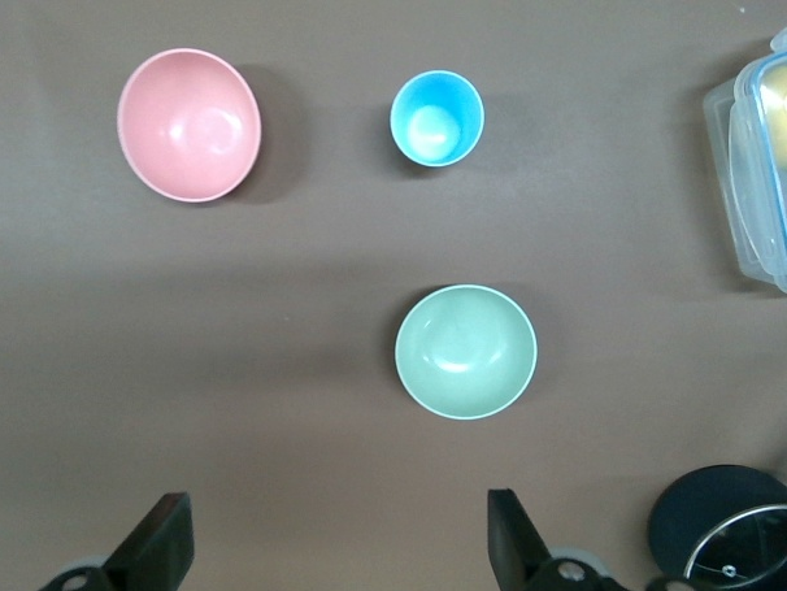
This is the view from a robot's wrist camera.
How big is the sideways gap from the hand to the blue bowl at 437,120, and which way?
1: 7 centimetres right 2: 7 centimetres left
1: 7 centimetres right

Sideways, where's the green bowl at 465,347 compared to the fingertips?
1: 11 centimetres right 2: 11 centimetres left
1: 11 centimetres right

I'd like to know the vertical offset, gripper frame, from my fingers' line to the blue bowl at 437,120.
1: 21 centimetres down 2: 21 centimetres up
2: 21 centimetres up

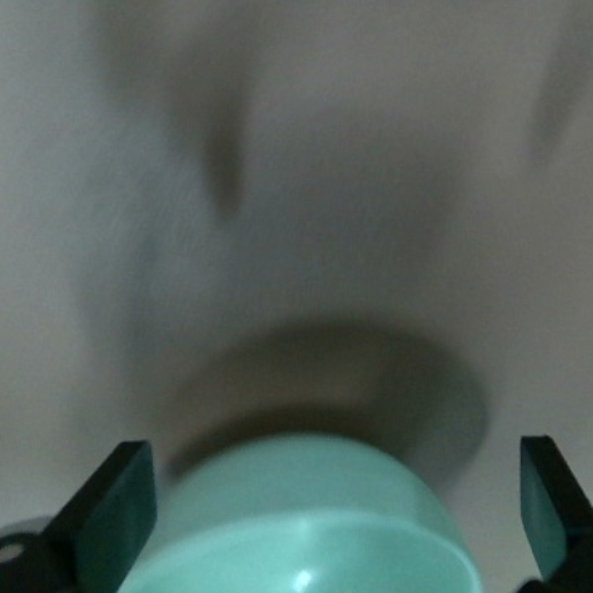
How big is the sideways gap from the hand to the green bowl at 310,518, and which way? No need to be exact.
1 centimetre left

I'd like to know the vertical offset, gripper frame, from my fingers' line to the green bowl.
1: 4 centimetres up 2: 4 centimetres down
2: 4 centimetres down

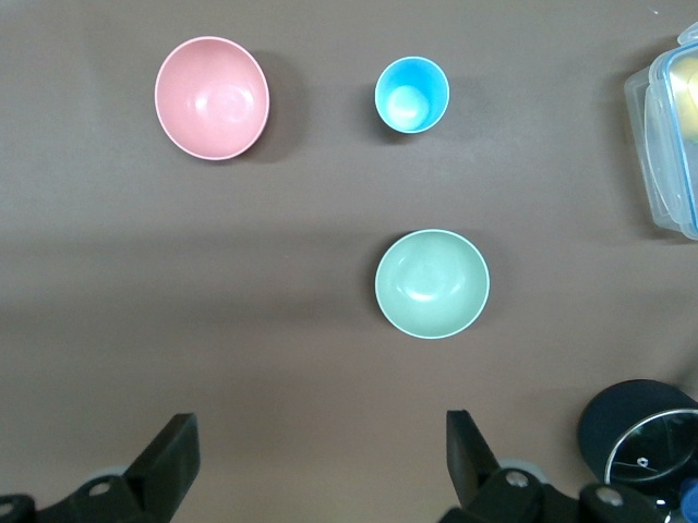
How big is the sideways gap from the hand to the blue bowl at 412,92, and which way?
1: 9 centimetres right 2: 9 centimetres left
1: 9 centimetres right

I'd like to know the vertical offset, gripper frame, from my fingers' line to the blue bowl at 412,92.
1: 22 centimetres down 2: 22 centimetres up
2: 22 centimetres up

